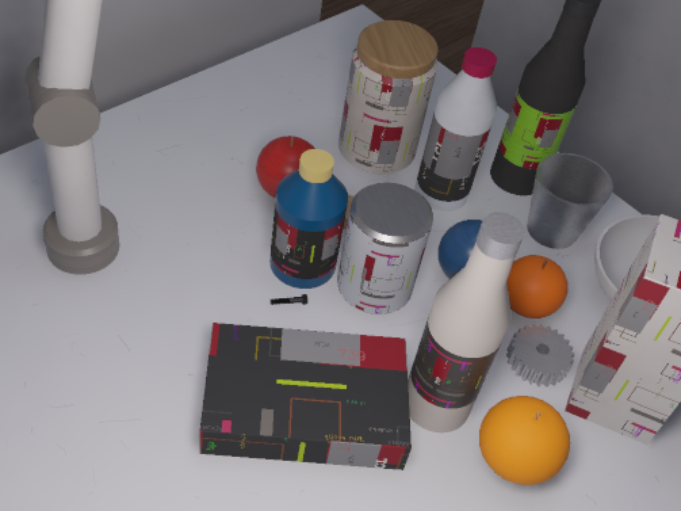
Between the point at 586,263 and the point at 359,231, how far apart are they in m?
0.279

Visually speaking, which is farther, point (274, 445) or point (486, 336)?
point (274, 445)

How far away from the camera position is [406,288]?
0.851 meters

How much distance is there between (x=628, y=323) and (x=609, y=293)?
0.514 ft

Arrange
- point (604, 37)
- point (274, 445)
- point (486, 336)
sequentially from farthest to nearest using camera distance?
point (604, 37) → point (274, 445) → point (486, 336)

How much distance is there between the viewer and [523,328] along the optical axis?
34.73 inches

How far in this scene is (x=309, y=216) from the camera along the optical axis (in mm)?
806

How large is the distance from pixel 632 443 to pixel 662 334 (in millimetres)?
143

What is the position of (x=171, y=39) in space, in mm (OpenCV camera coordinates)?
(-214, -273, 1139)

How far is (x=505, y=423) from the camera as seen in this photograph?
73.9 centimetres

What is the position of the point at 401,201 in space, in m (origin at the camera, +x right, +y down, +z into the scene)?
(0.054, -0.048, 0.818)

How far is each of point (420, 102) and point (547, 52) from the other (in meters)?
0.130

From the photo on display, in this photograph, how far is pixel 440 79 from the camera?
111.9 cm

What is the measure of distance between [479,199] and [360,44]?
0.706ft

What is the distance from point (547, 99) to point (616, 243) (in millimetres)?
163

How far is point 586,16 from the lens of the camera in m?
0.849

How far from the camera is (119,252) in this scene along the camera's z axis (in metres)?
0.881

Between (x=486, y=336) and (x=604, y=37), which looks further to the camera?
(x=604, y=37)

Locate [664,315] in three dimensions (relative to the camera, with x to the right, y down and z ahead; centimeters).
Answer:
(24.2, 4.5, 70.2)

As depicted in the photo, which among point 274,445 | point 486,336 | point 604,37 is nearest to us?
point 486,336

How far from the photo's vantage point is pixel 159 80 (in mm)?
1171

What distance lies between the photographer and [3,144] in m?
1.061
